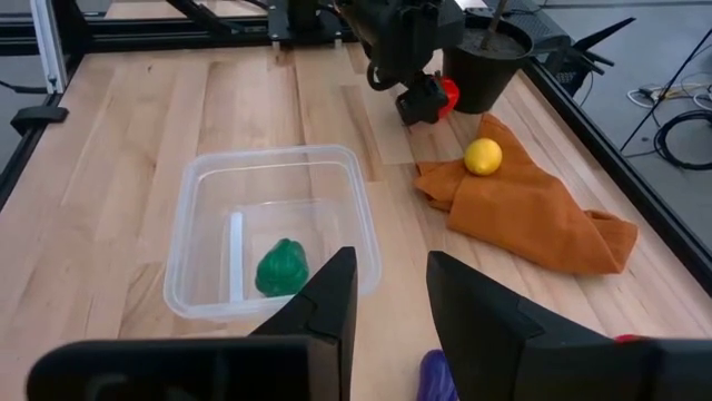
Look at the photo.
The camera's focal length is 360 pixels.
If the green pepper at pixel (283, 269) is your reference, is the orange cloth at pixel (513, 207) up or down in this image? Up.
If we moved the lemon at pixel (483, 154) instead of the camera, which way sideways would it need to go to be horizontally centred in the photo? Left.
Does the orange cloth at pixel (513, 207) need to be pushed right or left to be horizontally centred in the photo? Left.
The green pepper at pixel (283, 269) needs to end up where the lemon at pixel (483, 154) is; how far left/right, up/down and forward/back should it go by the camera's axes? Right 21.4cm; up 11.5cm; forward 12.1cm.
